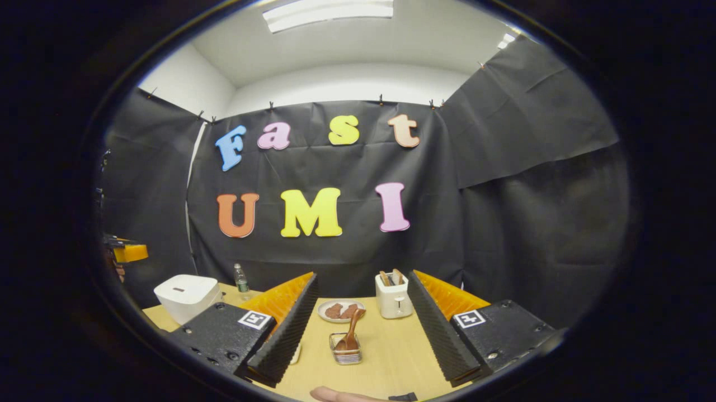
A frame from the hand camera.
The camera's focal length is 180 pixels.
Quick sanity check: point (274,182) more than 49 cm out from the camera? Yep.
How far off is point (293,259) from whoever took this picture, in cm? Around 93.7 cm.
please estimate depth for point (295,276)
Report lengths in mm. Around 919 mm.
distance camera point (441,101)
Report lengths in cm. Around 121.9 cm.
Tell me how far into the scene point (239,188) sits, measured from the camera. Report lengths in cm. Around 96.8 cm.
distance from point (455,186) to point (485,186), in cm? Around 23.8 cm.
